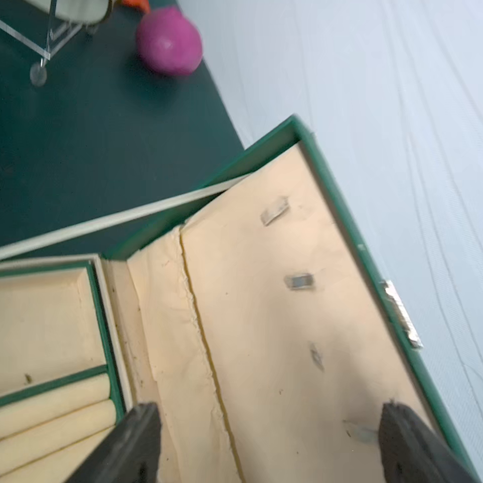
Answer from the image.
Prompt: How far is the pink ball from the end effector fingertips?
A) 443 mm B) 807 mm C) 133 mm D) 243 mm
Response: A) 443 mm

